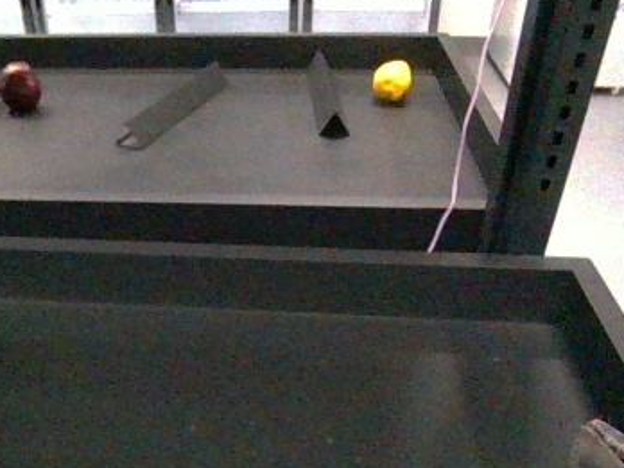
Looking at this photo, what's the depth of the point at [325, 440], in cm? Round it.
about 62 cm
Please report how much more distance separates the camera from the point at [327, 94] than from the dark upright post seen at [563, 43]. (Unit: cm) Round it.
about 60 cm
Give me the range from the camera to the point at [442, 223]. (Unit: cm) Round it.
about 84 cm
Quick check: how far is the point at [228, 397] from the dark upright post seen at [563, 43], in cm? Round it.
about 44 cm
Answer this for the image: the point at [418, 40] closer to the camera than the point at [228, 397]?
no
